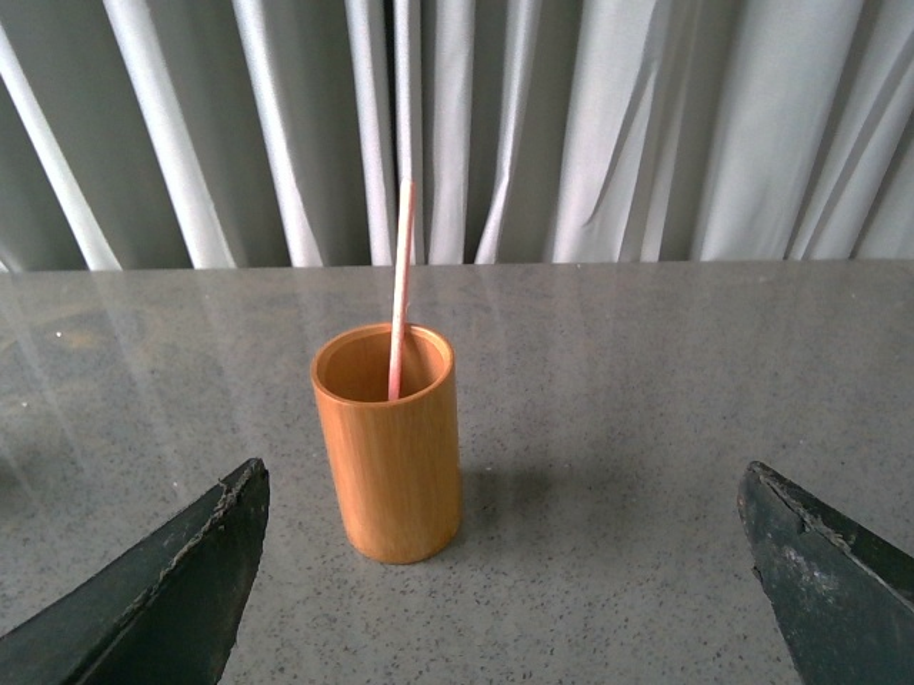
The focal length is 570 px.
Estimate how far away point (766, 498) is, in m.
0.092
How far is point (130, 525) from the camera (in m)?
0.388
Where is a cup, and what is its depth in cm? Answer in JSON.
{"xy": [392, 448], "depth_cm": 30.2}
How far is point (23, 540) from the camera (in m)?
0.380
